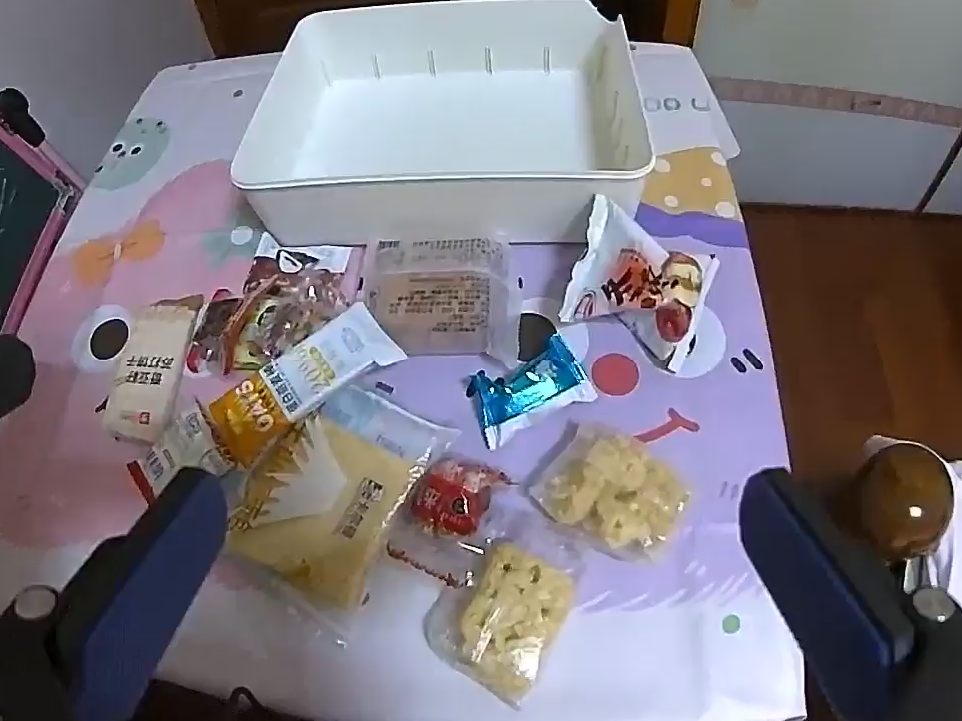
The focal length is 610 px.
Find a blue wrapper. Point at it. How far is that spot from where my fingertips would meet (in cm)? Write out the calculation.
Where the fingertips would meet: at (487, 461), depth ~ 12.9 cm
Blue wrapper: at (544, 383), depth ~ 39.1 cm
Ahead = object depth - fingertip depth = 39.1 - 12.9 = 26.2 cm
Right of the fingertips ~ 3.9 cm
Down from the fingertips ~ 2.2 cm
Straight-line distance = sqrt(ahead**2 + right**2 + down**2) = sqrt(26.2**2 + 3.9**2 + 2.2**2) = 26.6 cm
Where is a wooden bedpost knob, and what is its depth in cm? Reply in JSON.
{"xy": [906, 487], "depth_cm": 42.9}
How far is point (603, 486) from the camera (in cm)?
34.4
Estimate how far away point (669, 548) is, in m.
0.342
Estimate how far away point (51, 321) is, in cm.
47.4
